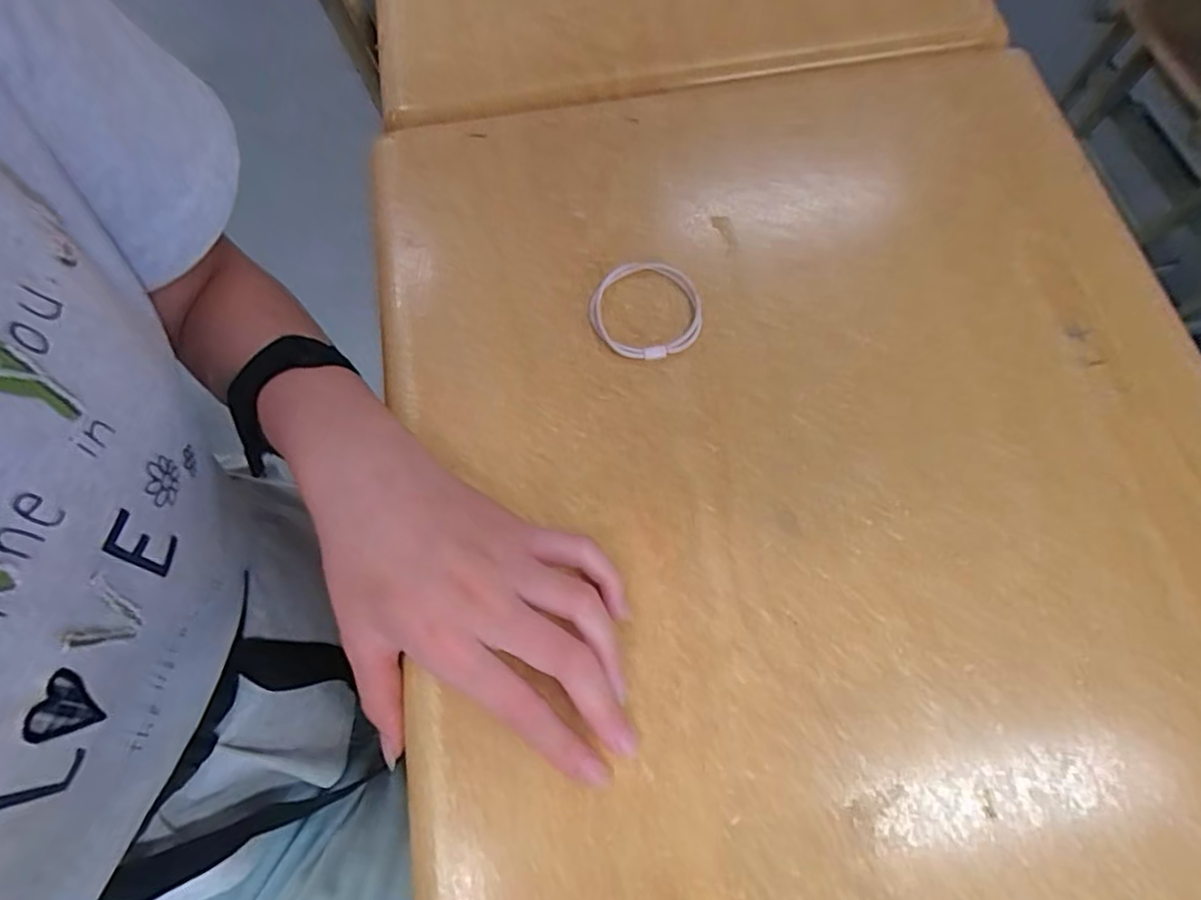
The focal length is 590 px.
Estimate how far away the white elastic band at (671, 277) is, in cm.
30.0
